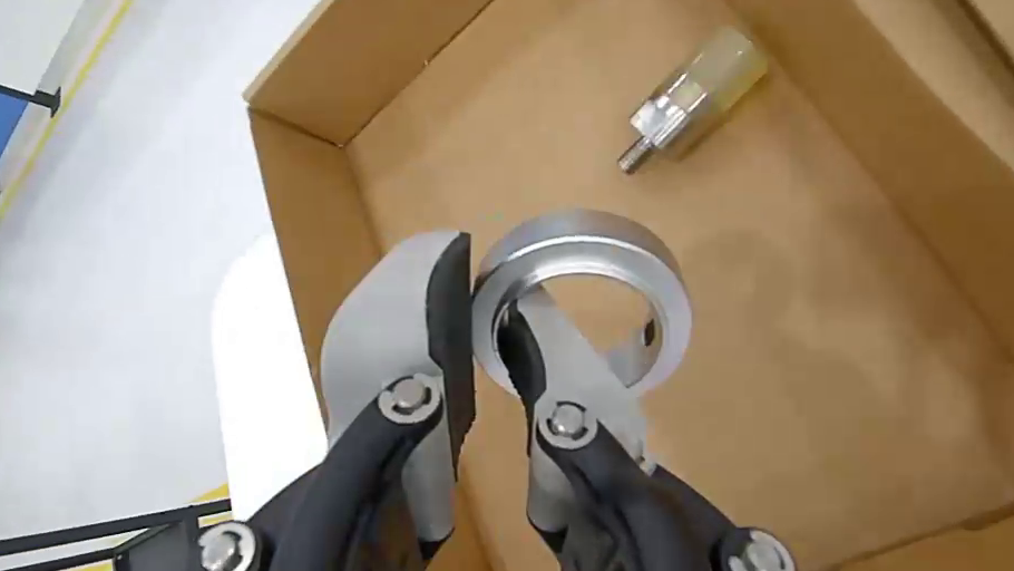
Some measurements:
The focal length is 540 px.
What does the small metal stud at (695, 98) measure across, in cm?
Answer: 2.4
Work out how far the small metal stud at (695, 98) is from the camera's viewpoint. (in cm)
Answer: 18.5
